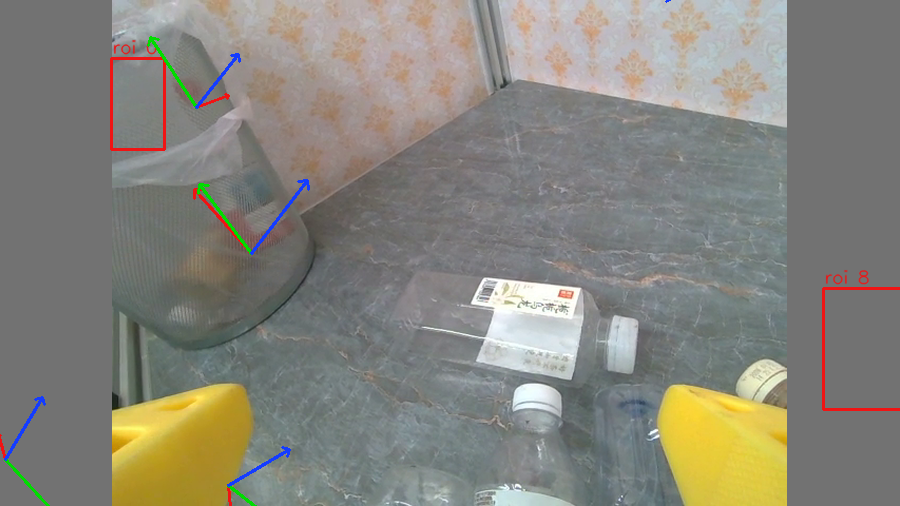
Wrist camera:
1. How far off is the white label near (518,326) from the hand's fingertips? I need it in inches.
Roughly 9.0 inches
